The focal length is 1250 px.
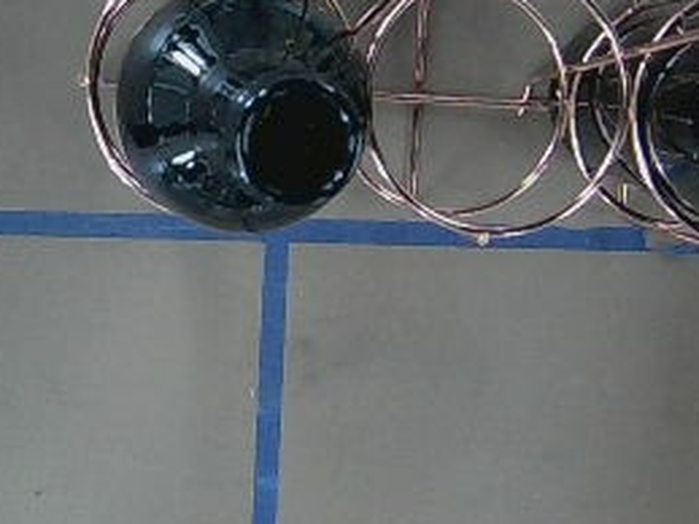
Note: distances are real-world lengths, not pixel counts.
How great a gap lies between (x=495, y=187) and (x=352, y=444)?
0.392ft

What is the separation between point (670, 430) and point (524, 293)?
0.280 feet

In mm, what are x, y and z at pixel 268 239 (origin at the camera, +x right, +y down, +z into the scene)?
(-33, -9, 501)

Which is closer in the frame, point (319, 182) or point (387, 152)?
point (319, 182)

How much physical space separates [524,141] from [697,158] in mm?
139

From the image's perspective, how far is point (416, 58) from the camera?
498mm

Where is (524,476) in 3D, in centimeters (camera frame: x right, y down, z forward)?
(7.1, 8.8, 53.2)

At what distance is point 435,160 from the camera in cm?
50.8

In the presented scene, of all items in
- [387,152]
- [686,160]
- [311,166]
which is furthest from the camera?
[387,152]

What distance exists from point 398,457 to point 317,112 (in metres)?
0.299

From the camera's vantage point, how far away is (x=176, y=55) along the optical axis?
1.066ft

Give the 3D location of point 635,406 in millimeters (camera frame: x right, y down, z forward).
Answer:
(117, 59, 536)

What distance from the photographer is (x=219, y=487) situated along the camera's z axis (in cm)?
51.1

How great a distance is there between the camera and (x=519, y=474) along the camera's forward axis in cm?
53.1

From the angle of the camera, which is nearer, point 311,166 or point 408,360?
point 311,166

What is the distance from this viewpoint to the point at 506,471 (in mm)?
530

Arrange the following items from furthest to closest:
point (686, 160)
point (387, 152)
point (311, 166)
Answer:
1. point (387, 152)
2. point (686, 160)
3. point (311, 166)

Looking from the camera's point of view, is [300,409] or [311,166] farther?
[300,409]

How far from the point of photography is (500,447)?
0.528 metres

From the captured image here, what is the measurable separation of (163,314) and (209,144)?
0.196 meters

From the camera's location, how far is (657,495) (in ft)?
1.781

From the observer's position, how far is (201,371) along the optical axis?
19.82 inches

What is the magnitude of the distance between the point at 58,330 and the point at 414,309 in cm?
14.4
